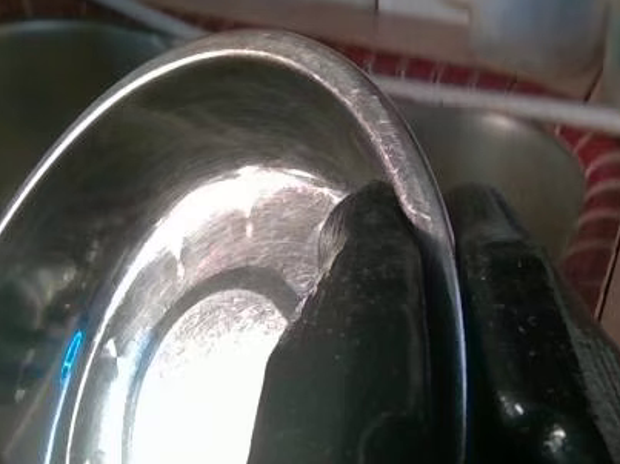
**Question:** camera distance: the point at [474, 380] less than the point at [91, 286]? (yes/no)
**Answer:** Yes

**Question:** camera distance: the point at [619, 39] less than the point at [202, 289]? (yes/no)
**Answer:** No

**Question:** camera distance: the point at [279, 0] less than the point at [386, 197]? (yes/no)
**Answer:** No

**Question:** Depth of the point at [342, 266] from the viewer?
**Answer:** 7.1 cm

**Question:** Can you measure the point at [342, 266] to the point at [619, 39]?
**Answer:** 20.9 cm

